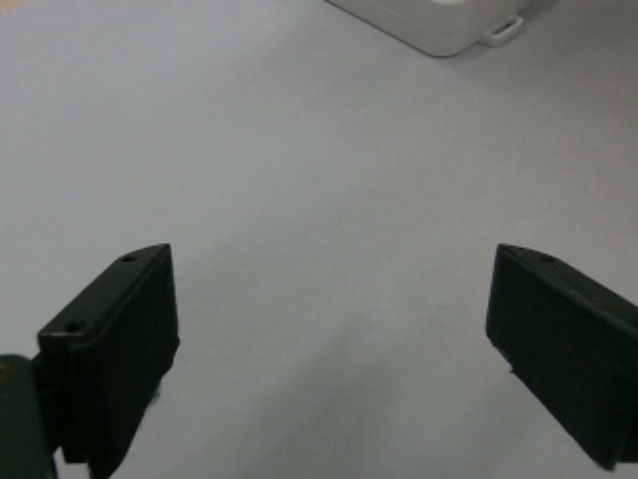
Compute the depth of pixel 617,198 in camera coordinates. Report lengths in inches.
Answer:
Maybe 6.5in.
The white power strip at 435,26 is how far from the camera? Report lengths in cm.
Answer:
Roughly 20.8cm from the viewpoint.
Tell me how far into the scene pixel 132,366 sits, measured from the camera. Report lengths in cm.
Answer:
I'd say 7.1cm.
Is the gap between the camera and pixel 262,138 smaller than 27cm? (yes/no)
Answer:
Yes.
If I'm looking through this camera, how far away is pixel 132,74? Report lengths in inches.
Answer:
Maybe 9.8in.
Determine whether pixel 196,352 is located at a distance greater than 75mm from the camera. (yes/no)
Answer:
Yes.
